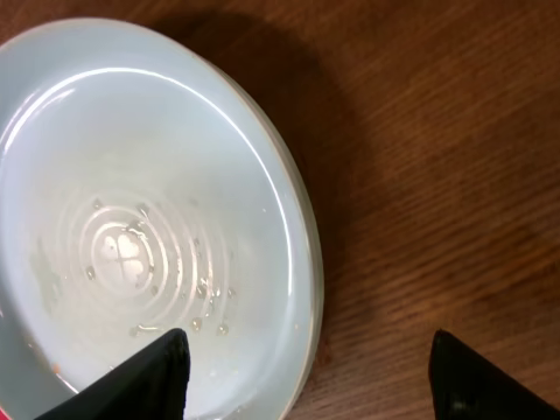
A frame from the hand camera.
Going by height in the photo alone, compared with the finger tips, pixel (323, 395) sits lower.
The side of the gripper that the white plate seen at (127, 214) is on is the left.
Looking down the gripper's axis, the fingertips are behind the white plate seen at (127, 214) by 3 in.
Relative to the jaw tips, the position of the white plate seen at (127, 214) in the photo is higher.
